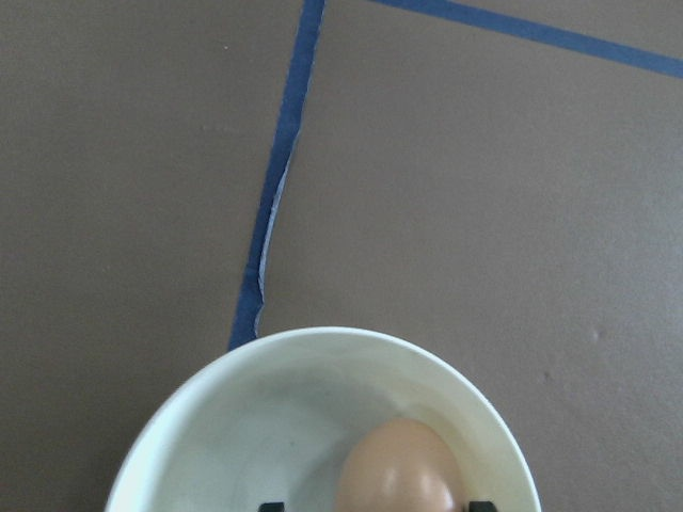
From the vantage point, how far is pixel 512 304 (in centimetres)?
20.4

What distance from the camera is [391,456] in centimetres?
15.7

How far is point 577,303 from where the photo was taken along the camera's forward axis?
0.21 m

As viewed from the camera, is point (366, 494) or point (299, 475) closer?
point (366, 494)

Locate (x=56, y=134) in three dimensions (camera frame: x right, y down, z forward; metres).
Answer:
(-0.112, -0.049, 0.194)

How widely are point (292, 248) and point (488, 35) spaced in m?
0.14

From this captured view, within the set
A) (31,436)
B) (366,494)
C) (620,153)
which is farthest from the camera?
(620,153)

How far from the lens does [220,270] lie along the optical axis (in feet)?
0.63

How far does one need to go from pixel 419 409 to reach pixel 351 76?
0.462 ft

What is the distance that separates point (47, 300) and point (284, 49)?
13.8 centimetres

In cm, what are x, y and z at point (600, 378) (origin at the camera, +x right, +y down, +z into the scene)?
(10.6, 4.9, 20.3)

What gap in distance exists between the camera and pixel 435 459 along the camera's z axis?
158 mm

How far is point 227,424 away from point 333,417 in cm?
3.8

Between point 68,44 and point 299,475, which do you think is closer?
point 299,475

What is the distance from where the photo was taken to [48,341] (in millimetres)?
178

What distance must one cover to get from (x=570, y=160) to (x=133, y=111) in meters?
0.19

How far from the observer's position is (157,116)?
0.20 meters

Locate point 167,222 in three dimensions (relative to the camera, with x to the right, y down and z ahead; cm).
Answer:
(-6.8, -1.4, 19.3)

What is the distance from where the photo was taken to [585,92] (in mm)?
230

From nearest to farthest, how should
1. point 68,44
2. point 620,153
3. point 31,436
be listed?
point 31,436
point 68,44
point 620,153

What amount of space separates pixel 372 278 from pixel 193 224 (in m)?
0.07

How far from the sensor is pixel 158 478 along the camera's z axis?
0.504 feet

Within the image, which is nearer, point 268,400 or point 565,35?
point 268,400
